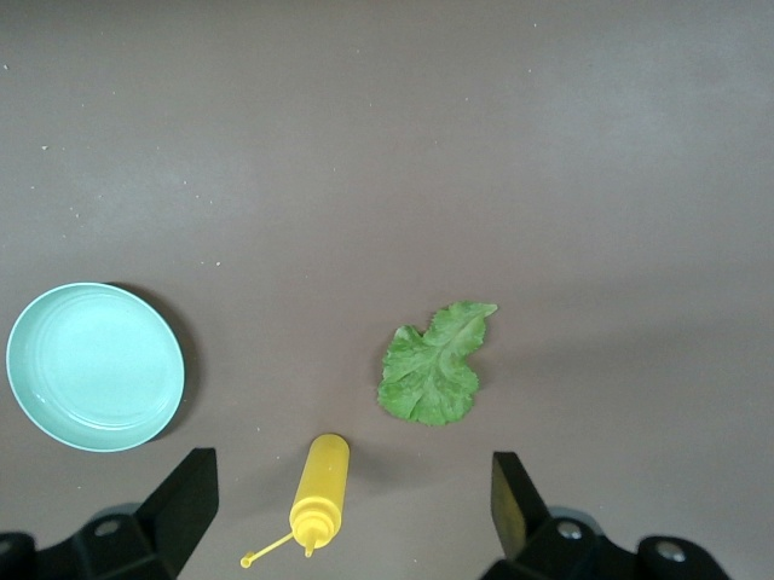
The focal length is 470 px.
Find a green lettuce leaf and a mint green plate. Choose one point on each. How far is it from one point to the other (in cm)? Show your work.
Green lettuce leaf: at (428, 386), depth ≈ 54.1 cm
Mint green plate: at (92, 357), depth ≈ 54.1 cm
Gap in the image plane ≈ 39.3 cm
Depth gap = 54.1 - 54.1 = 0.0 cm
Distance = sqrt(gap in the image plane^2 + depth gap^2) = sqrt(39.3^2 + 0.0^2) = 39.3 cm
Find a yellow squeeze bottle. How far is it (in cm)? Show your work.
Position in the image: (318, 504)
Opposite edges: (293, 502), (338, 530)
Apparent size = sqrt((338 - 293)^2 + (530 - 502)^2) = 53 px
True size ≈ 4.9 cm
Distance from the camera = focal length * true size / apparent size = 470 * 4.9 / 53 = 43.5 cm
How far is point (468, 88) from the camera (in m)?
0.50
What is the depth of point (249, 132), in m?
0.51
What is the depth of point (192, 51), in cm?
49.3
